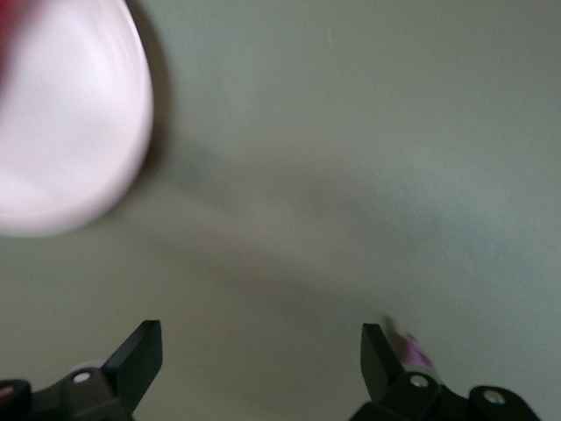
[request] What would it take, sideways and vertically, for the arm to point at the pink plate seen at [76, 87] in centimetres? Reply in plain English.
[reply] Centering the claw on the pink plate means moving it 13.3 cm left and 14.4 cm up.
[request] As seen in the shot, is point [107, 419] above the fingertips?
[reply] Nope.
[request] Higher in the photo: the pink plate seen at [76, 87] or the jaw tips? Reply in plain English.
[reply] In the photo, the pink plate seen at [76, 87] appears higher than the jaw tips.
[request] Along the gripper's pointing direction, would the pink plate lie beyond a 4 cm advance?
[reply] Yep.
